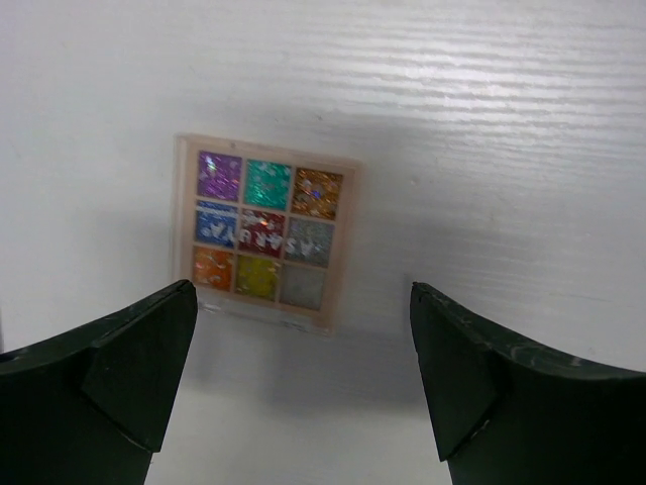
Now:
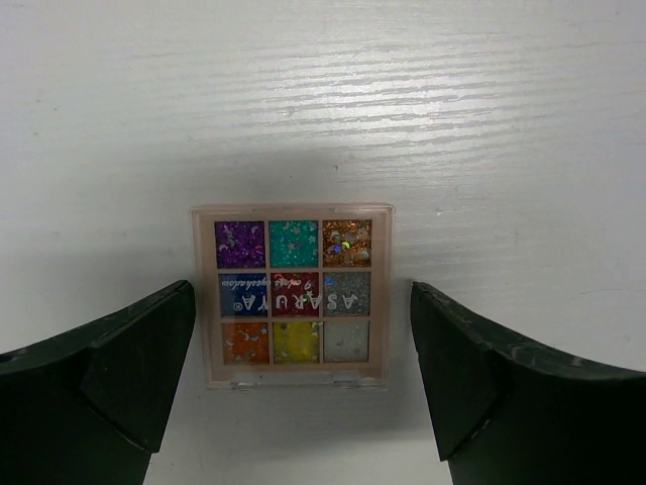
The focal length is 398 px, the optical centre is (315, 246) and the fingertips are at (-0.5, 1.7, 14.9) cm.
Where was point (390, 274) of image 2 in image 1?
[351, 231]
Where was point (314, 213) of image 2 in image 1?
[290, 159]
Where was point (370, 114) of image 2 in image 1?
[362, 70]
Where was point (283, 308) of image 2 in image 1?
[248, 242]
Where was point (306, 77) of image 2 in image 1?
[305, 23]
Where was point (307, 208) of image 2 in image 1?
[284, 153]
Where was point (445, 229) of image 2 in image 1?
[416, 199]
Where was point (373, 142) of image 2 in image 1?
[360, 99]
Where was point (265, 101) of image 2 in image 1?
[264, 43]
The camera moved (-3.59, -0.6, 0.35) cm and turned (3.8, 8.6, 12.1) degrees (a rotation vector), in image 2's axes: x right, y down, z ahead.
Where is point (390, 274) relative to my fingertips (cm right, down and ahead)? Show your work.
Same point in image 1: (351, 231)
Lens distortion: small
Without the rotation = (351, 231) rotated by (-3.8, -8.6, -12.1) degrees = (290, 256)
Disparity in x = 290 - 390 = -100 px
Pixels from centre = 290 - 315 = -25 px
Depth = (focal length × move right - pixels from centre × move ahead) / disparity = (398 × (-3.59) - (-25) × 0.35) / (-100) = (-1428.82 - (-8.75)) / (-100) = -1420.07 / (-100) = 14.2 cm
Right of the camera = (x - centre x) × depth / focal length = (390 - 315) × 14.2 / 398 = 2.7 cm
Down from the camera = (y - centre y) × depth / focal length = (274 - 246) × 14.2 / 398 = 1.0 cm
From the fingertips = (right, down, depth) - fingertips = (2.7, 1.0, 14.2) - (-0.5, 1.7, 14.9) = (3.2, -0.7, -0.7) cm
Would closing now pinch that exact spot? maybe
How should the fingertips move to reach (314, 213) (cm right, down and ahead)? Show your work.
Same point in image 1: (290, 159)
Lens distortion: small
Without the rotation = (290, 159) rotated by (-3.8, -8.6, -12.1) degrees = (215, 198)
Disparity in x = 215 - 314 = -99 px
Pixels from centre = 215 - 315 = -100 px
Depth = (focal length × move right - pixels from centre × move ahead) / disparity = (398 × (-3.59) - (-100) × 0.35) / (-99) = (-1428.82 - (-35)) / (-99) = -1393.82 / (-99) = 14.1 cm
Right of the camera = (x - centre x) × depth / focal length = (314 - 315) × 14.1 / 398 = 0.0 cm
Down from the camera = (y - centre y) × depth / focal length = (213 - 246) × 14.1 / 398 = -1.2 cm
From the fingertips = (right, down, depth) - fingertips = (0.0, -1.2, 14.1) - (-0.5, 1.7, 14.9) = (0.5, -2.9, -0.8) cm
Would closing now pinch that exact spot? no
